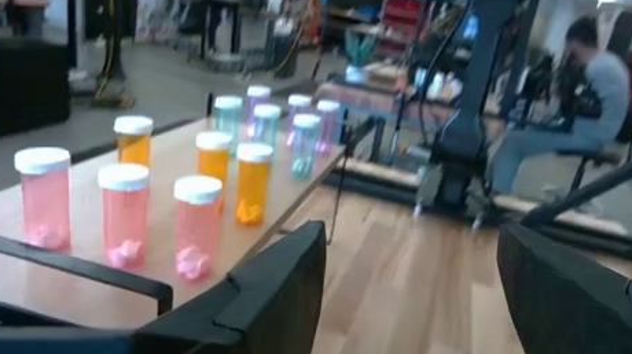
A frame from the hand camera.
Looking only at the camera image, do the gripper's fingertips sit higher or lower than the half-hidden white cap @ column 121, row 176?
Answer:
Lower.
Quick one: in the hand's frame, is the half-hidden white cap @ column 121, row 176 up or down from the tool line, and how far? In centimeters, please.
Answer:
Down: 3.7 cm.
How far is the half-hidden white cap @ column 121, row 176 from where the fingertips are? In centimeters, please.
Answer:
Roughly 21.7 cm.
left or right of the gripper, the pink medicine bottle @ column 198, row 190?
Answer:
Left.
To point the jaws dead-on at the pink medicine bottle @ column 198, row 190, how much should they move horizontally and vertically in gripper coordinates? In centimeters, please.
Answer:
Left: 11.5 cm, down: 4.5 cm.
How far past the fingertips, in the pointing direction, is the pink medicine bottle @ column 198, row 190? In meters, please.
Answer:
Roughly 0.140 m.
